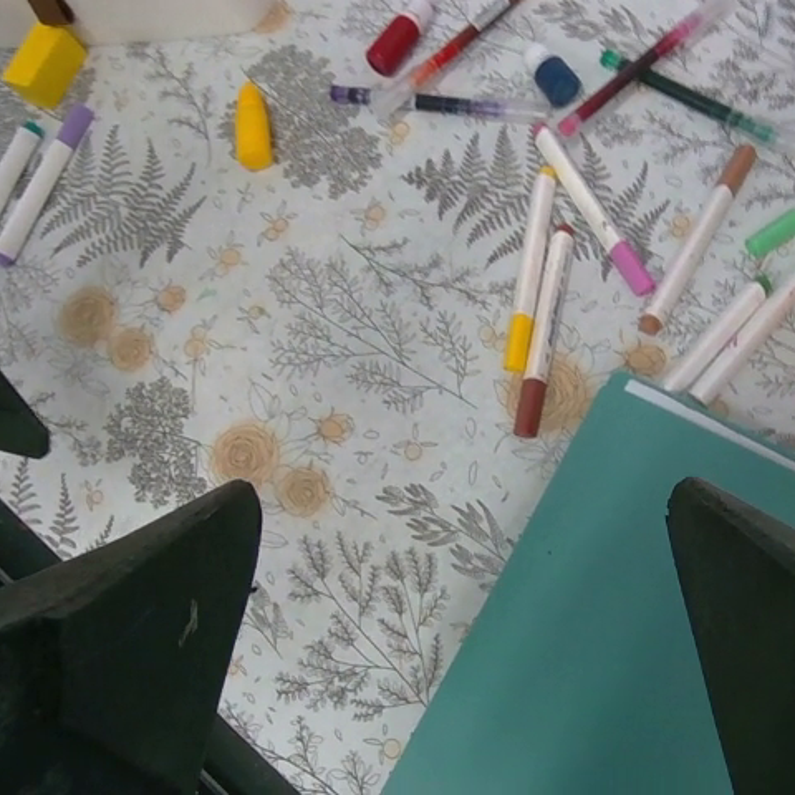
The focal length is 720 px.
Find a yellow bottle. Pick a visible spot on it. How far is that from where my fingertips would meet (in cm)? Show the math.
Where the fingertips would meet: at (463, 494), depth ≈ 14.9 cm
Yellow bottle: at (252, 120), depth ≈ 44.6 cm
Ahead = object depth - fingertip depth = 44.6 - 14.9 = 29.7 cm
Right of the fingertips ≈ -13.3 cm
Down from the fingertips ≈ -19.7 cm
Distance = √(ahead² + right² + down²) = √(29.7² + (-13.3)² + (-19.7)²) = 38.0 cm
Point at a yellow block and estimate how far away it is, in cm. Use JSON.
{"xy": [43, 67], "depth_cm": 47.9}
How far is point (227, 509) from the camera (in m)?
0.130
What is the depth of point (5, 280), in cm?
46.3
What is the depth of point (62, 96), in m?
0.498
